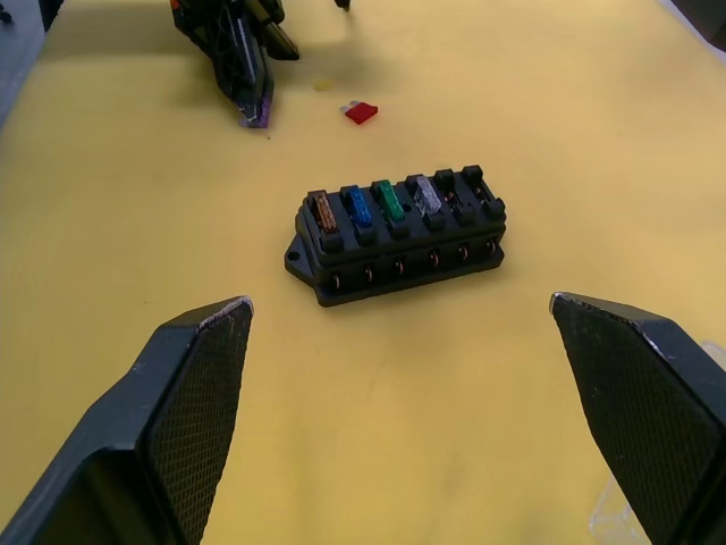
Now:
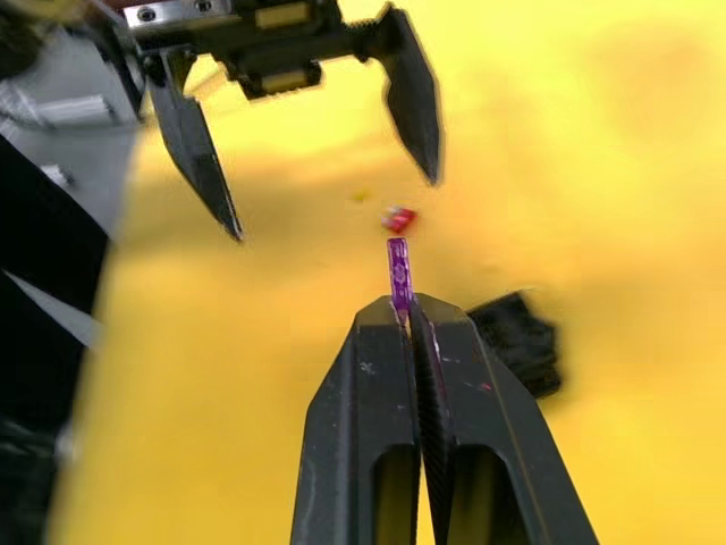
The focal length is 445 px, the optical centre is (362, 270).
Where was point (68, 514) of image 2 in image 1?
out of view
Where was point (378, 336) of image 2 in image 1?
on the gripper
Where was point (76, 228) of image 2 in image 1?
out of view
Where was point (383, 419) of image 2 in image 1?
on the gripper
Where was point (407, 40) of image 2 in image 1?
out of view
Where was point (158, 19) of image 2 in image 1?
out of view
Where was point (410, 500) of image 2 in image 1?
on the gripper
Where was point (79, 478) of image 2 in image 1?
out of view
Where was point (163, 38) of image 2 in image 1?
out of view
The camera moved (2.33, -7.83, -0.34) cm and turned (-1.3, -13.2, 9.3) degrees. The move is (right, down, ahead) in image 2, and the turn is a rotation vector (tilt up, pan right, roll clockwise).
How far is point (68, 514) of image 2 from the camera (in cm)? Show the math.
Match in image 1: out of view, so can't triangulate
Depth ≈ 22.0 cm
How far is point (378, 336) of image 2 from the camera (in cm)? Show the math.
Match in image 1: it moves with the camera, so can't triangulate
Depth ≈ 7.3 cm
